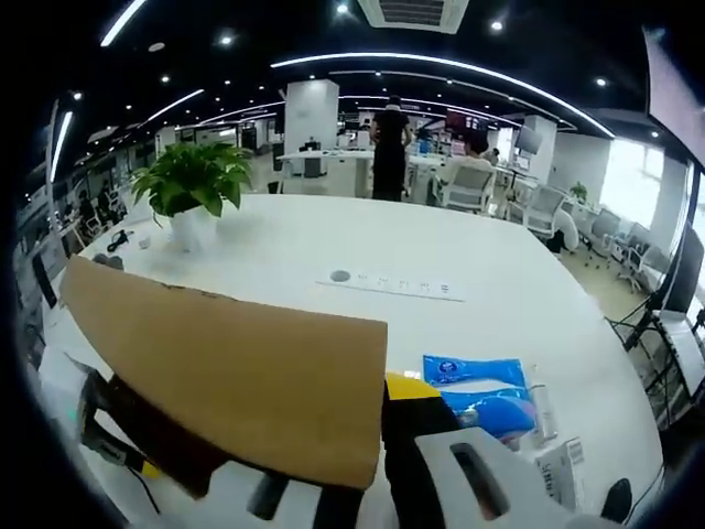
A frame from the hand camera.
Input: Length of the straight line joining the white table at (441, 254) and the blue packet at (481, 371), in inches? Reply in plain English.
Output: Approximately 15.5 inches.
Input: From the camera's point of view, how much farther is the potted plant at (193, 182) than the blue packet at (481, 371), in inches? Reply in plain English.
Output: I'd say 7.5 inches.
Input: From the camera, how far is the white table at (441, 254), in inches? Reply in plain English.
Output: Around 22.7 inches.
